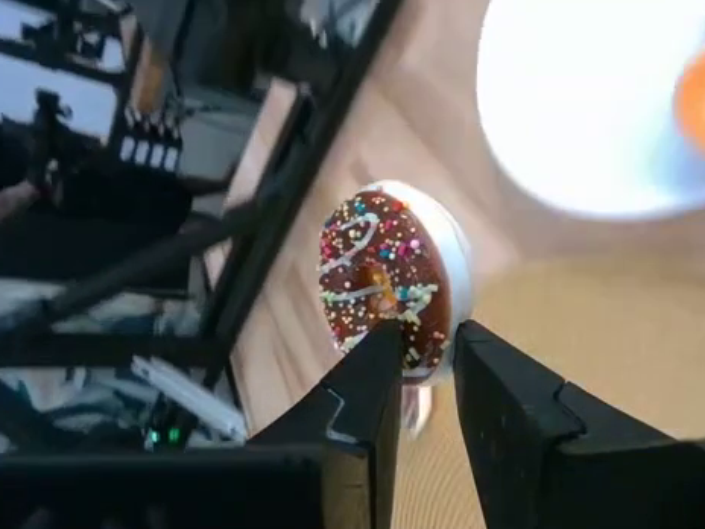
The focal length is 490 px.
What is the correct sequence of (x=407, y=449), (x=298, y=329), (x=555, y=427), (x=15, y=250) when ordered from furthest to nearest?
(x=15, y=250) → (x=298, y=329) → (x=407, y=449) → (x=555, y=427)

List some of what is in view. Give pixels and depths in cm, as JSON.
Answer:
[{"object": "sprinkled donut", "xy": [385, 288], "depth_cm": 11.2}]

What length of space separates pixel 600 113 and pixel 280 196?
0.320m

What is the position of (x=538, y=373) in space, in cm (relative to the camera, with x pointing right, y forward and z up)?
(2.9, 7.6, -1.7)

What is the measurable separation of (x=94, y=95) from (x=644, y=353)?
68.88 inches

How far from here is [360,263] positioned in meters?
0.116

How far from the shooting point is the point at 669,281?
0.206 metres

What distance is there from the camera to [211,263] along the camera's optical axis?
686 mm

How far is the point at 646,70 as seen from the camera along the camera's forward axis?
8.76 inches

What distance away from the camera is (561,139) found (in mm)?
256

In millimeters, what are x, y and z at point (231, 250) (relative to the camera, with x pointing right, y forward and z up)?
(-141, 594, 17)

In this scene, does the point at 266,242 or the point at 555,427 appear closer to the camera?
the point at 555,427

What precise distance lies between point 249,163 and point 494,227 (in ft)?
1.359

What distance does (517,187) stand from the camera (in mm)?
283

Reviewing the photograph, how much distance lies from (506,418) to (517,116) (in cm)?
23.9

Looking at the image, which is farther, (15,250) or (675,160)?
(15,250)

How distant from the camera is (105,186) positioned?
66.53 inches

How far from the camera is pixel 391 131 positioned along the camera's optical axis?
39.3cm
